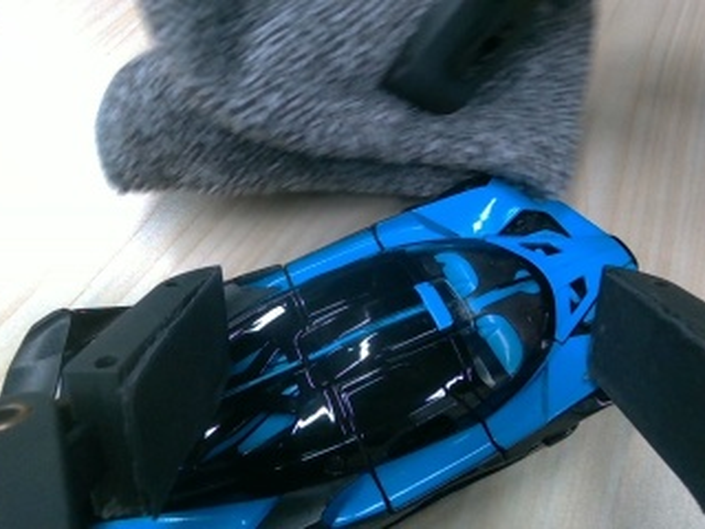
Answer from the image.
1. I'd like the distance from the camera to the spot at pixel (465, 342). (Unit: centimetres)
9.4 centimetres.
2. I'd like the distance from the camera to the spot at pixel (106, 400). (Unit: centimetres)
6.0 centimetres.
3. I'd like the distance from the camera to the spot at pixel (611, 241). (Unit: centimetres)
11.4 centimetres.
